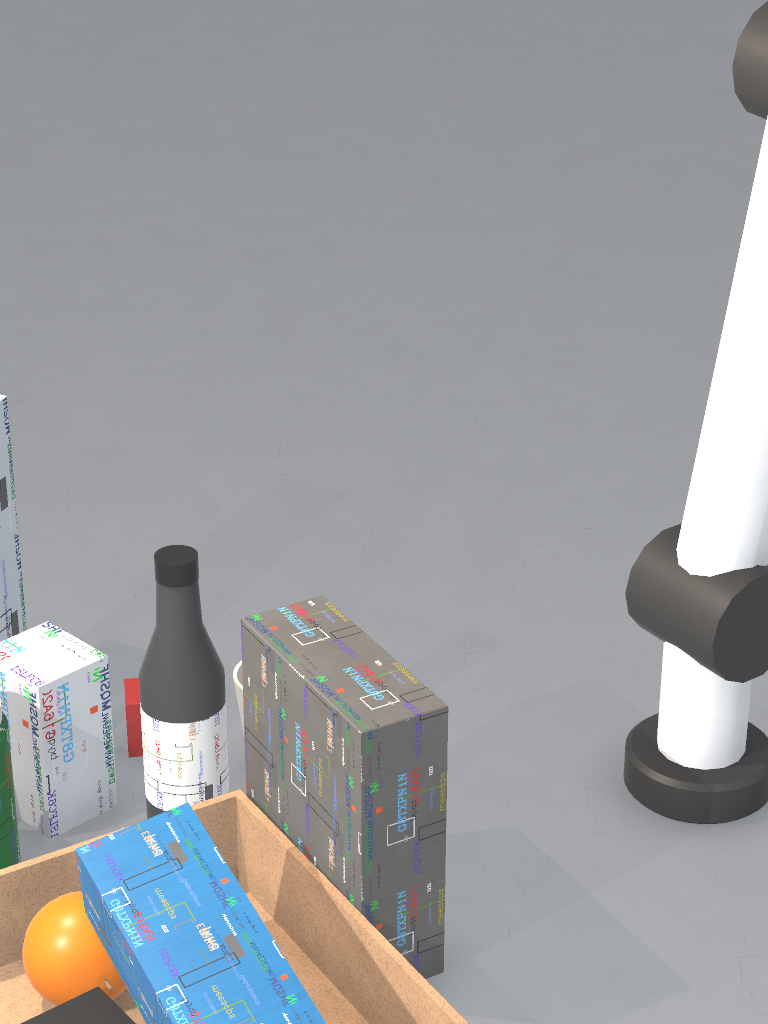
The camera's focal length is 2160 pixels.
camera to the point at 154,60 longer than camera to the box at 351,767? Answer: Yes.
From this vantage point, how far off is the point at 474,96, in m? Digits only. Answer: 3.27
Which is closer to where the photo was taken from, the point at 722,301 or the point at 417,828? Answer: point at 417,828
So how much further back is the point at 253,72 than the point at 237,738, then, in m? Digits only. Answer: 1.70
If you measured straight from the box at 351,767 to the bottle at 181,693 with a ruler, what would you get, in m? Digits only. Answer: 0.19
